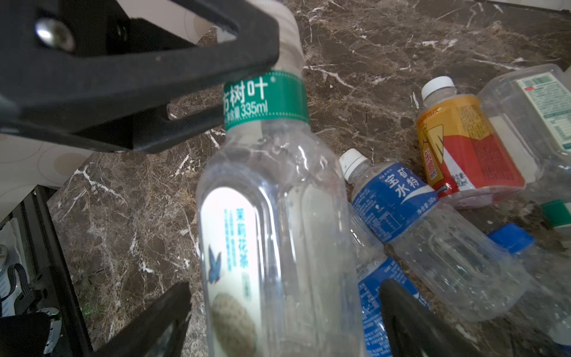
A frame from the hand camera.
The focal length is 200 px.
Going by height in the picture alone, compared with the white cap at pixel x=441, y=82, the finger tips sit lower.
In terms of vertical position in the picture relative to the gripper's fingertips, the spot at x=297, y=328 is further down.
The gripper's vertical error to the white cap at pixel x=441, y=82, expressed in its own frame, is 0.075 m up.
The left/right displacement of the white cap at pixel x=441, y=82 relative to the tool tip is 0.175 m to the right.
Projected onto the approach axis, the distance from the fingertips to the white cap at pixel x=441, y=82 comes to 0.177 m.
